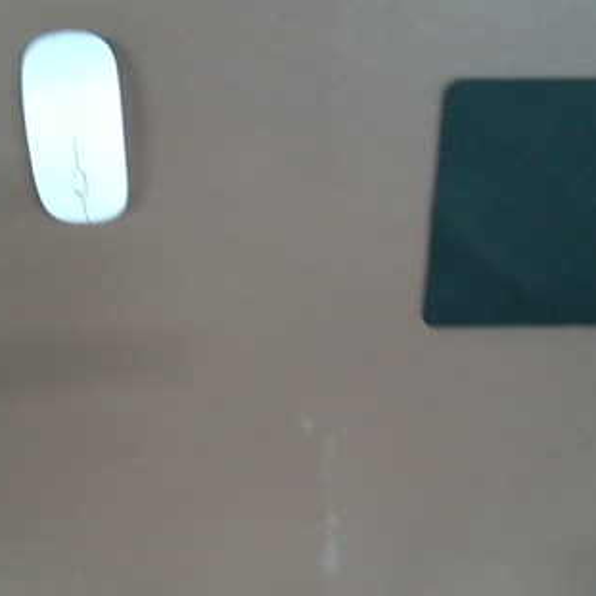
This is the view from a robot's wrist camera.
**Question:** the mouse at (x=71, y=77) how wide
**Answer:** 6.1 cm.

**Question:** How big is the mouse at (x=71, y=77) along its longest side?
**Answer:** 11.7 cm.

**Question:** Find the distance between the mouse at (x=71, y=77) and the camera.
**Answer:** 44.2 cm.

